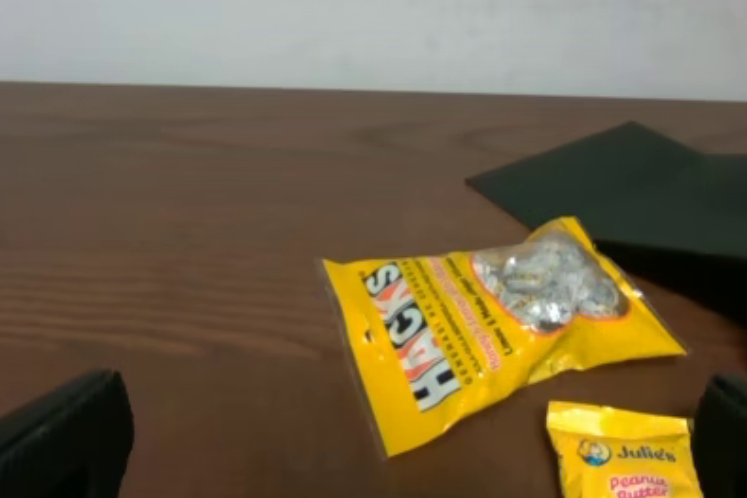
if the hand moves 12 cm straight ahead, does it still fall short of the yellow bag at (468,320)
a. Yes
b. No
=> a
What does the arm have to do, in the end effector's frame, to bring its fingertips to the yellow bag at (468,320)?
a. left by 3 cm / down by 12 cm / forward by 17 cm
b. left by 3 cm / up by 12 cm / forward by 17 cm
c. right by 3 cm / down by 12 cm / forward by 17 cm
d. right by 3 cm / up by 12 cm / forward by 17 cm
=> c
